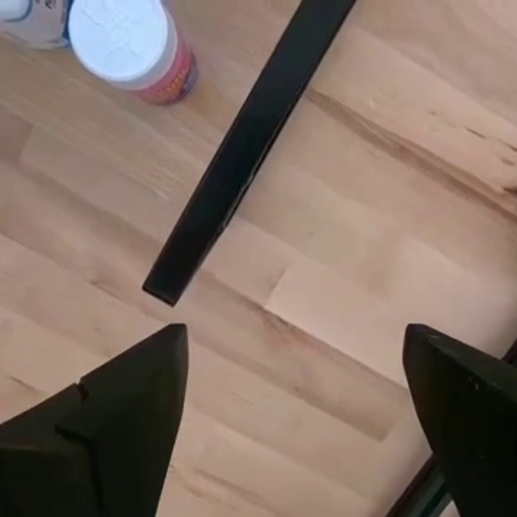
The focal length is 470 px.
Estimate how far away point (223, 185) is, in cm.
13.0
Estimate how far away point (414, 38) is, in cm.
28.8
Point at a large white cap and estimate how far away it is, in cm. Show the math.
Pixel: (122, 29)
Endpoints: (72, 44), (175, 44)
Apparent size = 175 − 72 = 103 px
Real size ≈ 3.9 cm
Depth = focal length × real size ÷ apparent size = 470 × 3.9 ÷ 103 = 17.8 cm
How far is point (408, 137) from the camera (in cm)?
30.0
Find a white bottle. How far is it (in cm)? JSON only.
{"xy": [36, 23], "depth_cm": 21.1}
